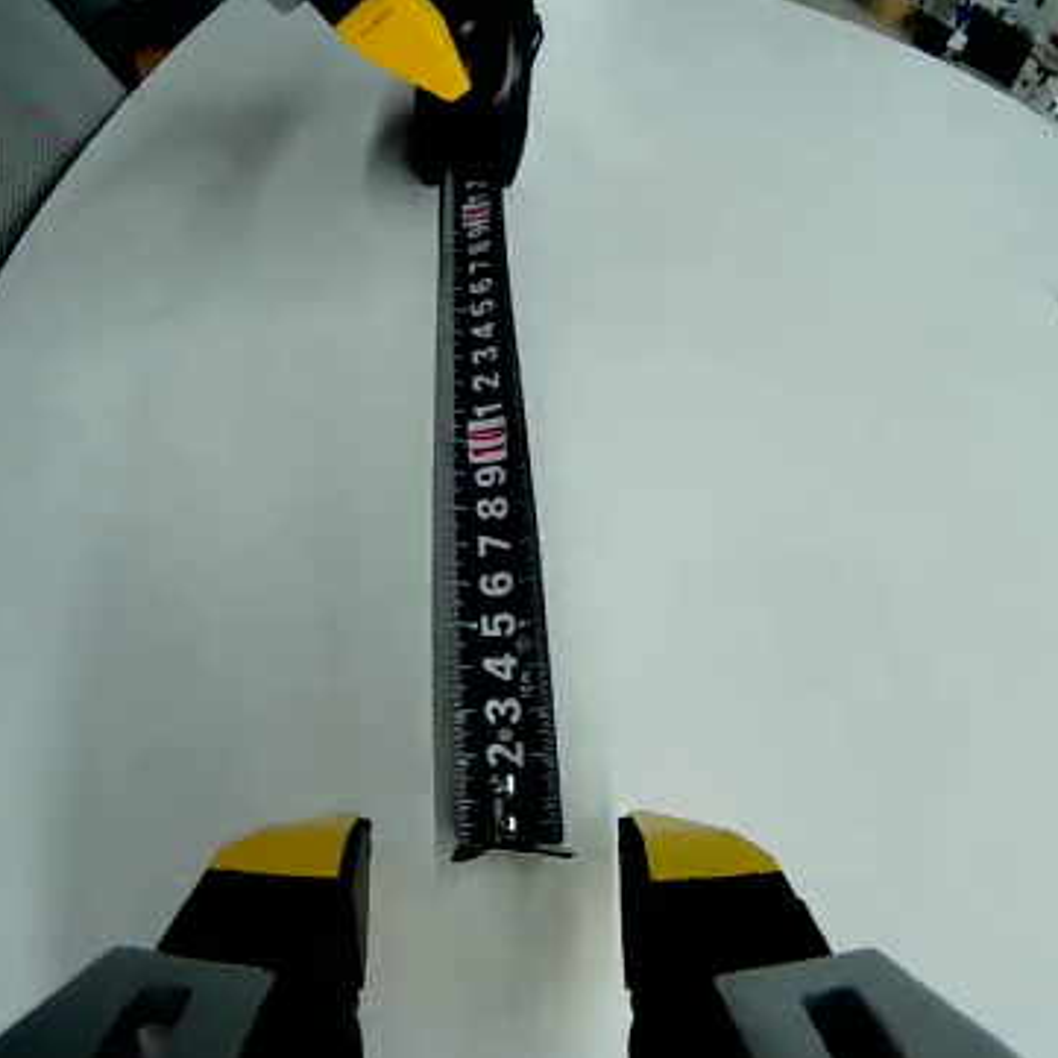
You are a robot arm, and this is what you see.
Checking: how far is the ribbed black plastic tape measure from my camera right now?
The distance from the camera to the ribbed black plastic tape measure comes out to 12.0 centimetres.
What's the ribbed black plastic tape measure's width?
The real-world width of the ribbed black plastic tape measure is close to 2.2 centimetres.
